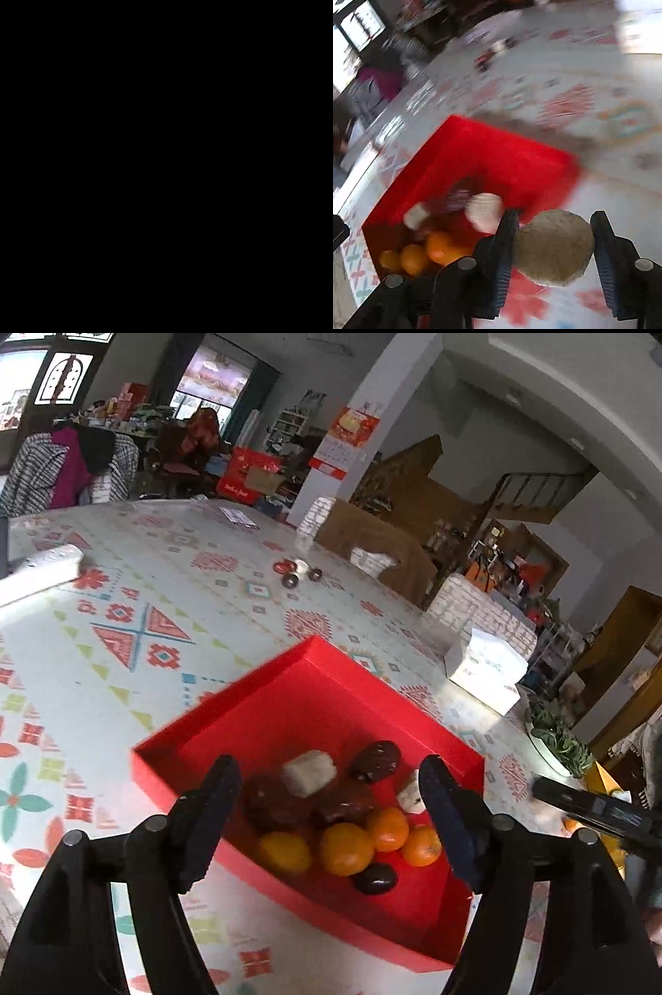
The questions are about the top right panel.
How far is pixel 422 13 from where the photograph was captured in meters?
3.45

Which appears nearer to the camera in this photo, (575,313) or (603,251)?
(603,251)

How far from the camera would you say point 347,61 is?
402.2 cm

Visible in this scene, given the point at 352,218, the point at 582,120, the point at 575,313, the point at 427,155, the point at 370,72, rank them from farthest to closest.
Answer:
the point at 370,72
the point at 352,218
the point at 427,155
the point at 582,120
the point at 575,313

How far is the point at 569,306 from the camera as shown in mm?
164

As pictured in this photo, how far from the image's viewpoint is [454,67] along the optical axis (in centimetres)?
64.2

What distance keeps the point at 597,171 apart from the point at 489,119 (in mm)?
205

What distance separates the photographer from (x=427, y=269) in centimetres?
24.3

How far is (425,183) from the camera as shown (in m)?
0.36

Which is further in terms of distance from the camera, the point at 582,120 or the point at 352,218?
the point at 352,218

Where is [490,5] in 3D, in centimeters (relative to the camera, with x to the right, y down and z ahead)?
(-20.7, -215.6, 292.2)

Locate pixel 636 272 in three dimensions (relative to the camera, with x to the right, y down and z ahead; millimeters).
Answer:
(42, 35, 64)

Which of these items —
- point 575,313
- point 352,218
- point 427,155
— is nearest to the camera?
point 575,313

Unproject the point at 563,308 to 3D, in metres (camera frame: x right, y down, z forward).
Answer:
(0.045, 0.114, 0.165)

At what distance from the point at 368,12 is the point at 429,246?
17.989 feet

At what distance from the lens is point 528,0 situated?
2.30 meters

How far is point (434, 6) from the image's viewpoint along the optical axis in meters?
3.11

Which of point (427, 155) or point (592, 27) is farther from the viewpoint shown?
point (592, 27)

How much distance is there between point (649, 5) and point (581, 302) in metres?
0.36

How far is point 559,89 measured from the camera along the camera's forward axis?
0.33 m

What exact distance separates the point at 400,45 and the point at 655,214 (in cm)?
129.3

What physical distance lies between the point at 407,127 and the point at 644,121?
0.48 m

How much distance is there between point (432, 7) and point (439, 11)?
199 millimetres
